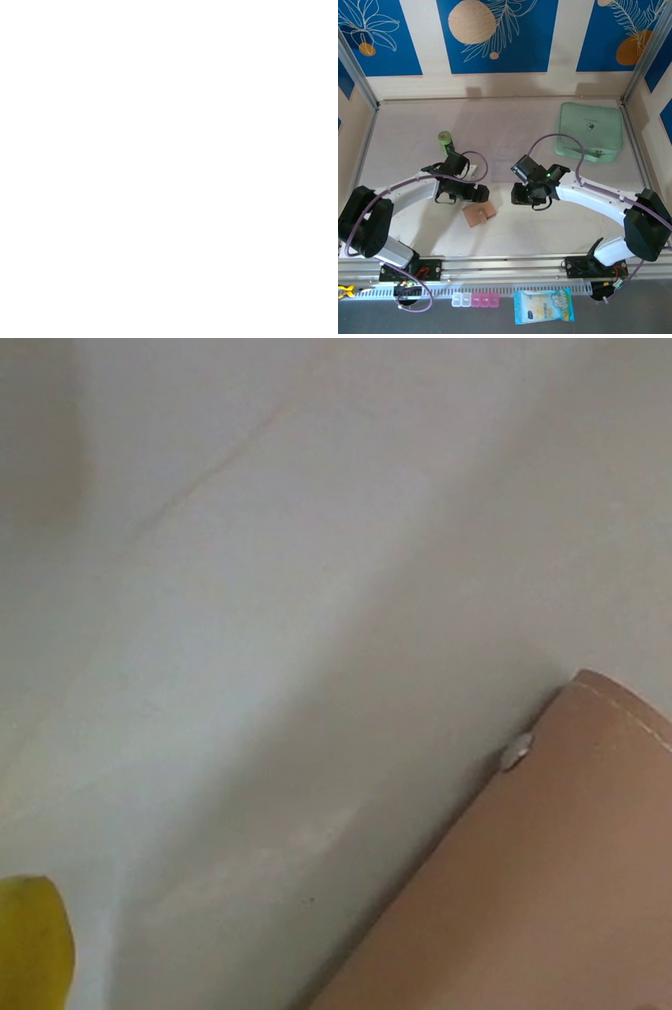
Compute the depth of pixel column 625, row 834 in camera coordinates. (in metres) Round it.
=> 0.11 metres, roughly.
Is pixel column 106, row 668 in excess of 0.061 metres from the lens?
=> Yes.
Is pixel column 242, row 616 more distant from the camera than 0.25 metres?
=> No.
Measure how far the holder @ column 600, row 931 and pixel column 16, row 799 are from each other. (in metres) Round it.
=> Approximately 0.08 metres.
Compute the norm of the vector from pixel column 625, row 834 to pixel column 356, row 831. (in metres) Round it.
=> Straight line: 0.04 metres.
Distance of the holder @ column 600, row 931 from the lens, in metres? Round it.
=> Roughly 0.12 metres.
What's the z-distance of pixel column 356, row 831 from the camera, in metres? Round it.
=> I'd say 0.13 metres.
